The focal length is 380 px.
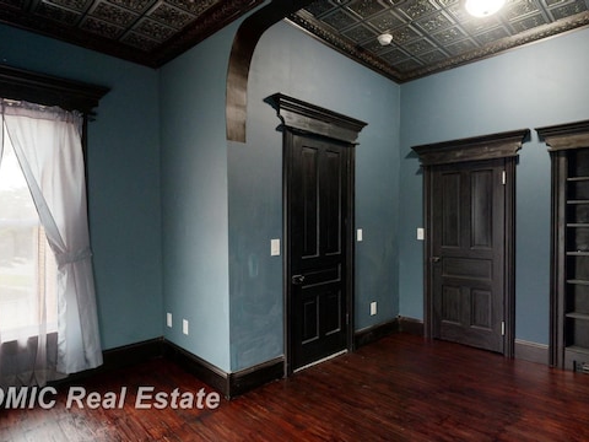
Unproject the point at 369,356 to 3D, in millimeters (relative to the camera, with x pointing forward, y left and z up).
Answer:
(3774, -776, -1379)

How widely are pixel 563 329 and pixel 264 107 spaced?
3.42 metres

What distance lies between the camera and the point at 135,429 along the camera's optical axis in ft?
8.48

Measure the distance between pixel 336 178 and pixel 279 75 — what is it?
3.69ft

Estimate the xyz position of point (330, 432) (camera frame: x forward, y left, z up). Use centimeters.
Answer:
(245, -24, -139)

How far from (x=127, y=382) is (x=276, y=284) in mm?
1505

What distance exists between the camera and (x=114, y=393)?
3.10m

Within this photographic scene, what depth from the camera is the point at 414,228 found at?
4.44 m

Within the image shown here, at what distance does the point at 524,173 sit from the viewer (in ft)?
11.8

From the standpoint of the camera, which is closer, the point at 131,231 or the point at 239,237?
the point at 239,237

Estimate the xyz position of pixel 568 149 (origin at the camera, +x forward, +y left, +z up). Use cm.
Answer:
(330, -254, 67)

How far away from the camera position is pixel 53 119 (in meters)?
3.22

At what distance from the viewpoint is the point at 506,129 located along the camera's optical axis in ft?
12.1

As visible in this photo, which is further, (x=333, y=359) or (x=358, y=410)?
(x=333, y=359)

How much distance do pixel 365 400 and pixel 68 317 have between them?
2.52 meters

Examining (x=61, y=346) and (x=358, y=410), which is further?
(x=61, y=346)

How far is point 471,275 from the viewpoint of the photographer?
13.0ft

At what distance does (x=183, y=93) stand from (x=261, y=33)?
100cm

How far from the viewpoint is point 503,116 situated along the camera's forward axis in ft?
12.2

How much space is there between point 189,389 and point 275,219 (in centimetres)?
156

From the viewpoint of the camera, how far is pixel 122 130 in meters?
3.63
